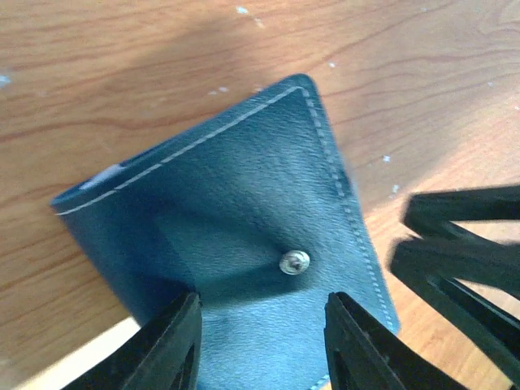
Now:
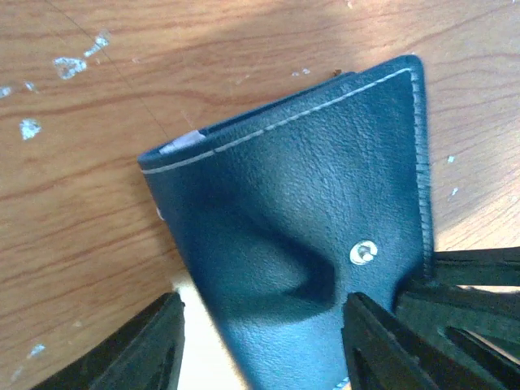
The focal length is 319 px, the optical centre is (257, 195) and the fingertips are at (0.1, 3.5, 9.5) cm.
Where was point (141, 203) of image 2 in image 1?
[62, 232]
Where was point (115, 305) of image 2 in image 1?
[45, 338]
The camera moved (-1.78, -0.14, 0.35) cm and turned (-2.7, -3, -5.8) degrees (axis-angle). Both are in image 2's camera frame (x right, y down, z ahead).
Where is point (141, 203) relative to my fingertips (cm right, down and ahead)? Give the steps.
Same point in image 1: (62, 232)
Lens distortion: small
Corrected for the turn = (62, 232) rotated by (2.7, 3, 5.8) degrees = (83, 198)
Parallax in x = 83 - 141 = -58 px
Pixels from centre = 83 - 257 = -174 px
Depth = (focal length * move right - pixels from centre * move ahead) / parallax = (319 * (-1.78) - (-174) * 0.35) / (-58) = (-567.82 - (-60.9)) / (-58) = -506.92 / (-58) = 8.7 cm
Right of the camera = (x - centre x) * depth / focal length = (141 - 257) * 8.7 / 319 = -3.2 cm
Down from the camera = (y - centre y) * depth / focal length = (203 - 195) * 8.7 / 319 = 0.2 cm
From the fingertips = (right, down, depth) - fingertips = (-3.2, 0.2, 8.7) - (0.1, 3.5, 9.5) = (-3.3, -3.3, -0.8) cm
Is that point where the fingertips would close? no
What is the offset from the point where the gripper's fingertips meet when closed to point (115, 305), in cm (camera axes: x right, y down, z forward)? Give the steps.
Same point in image 1: (45, 338)
Lens distortion: small
Corrected for the turn = (45, 338) rotated by (2.7, 3, 5.8) degrees = (60, 296)
Parallax in x = 60 - 115 = -55 px
Pixels from centre = 60 - 257 = -197 px
Depth = (focal length * move right - pixels from centre * move ahead) / parallax = (319 * (-1.78) - (-197) * 0.35) / (-55) = (-567.82 - (-68.95)) / (-55) = -498.87 / (-55) = 9.1 cm
Right of the camera = (x - centre x) * depth / focal length = (115 - 257) * 9.1 / 319 = -4.1 cm
Down from the camera = (y - centre y) * depth / focal length = (305 - 195) * 9.1 / 319 = 3.1 cm
From the fingertips = (right, down, depth) - fingertips = (-4.1, 3.1, 9.1) - (0.1, 3.5, 9.5) = (-4.2, -0.4, -0.4) cm
Is that point where the fingertips would close? maybe
